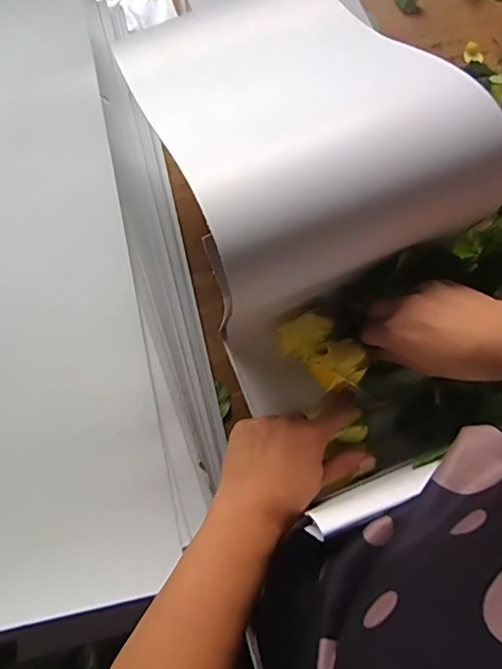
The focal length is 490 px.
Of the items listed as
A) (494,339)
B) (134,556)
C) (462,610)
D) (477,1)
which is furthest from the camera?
(477,1)

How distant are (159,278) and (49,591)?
0.883ft

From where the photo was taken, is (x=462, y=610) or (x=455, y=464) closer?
(x=462, y=610)

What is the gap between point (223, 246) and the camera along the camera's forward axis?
0.986 feet

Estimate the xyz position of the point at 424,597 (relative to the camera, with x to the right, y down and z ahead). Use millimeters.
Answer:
(67, 105, 219)

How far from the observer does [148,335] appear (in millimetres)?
418

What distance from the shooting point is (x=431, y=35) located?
1.927ft

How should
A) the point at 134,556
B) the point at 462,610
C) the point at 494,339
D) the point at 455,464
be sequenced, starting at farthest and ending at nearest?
the point at 134,556
the point at 494,339
the point at 455,464
the point at 462,610

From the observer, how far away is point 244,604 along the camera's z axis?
29.6cm

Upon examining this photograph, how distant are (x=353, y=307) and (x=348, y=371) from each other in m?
0.058

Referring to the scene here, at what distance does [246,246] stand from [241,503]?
165 millimetres

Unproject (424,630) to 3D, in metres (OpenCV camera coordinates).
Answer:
(0.063, 0.110, 0.206)

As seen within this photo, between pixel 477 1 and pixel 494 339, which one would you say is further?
pixel 477 1

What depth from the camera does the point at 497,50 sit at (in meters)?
0.591

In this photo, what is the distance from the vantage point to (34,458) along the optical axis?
0.401 m

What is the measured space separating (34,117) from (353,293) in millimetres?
348

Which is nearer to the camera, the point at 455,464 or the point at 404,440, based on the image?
the point at 455,464

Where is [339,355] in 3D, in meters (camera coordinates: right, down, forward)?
(0.064, 0.013, 0.394)

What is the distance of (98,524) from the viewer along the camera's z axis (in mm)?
400

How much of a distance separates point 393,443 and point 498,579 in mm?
228

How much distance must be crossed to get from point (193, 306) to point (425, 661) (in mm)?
338

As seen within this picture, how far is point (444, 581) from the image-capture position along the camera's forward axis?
0.724ft

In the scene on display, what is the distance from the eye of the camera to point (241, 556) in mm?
306
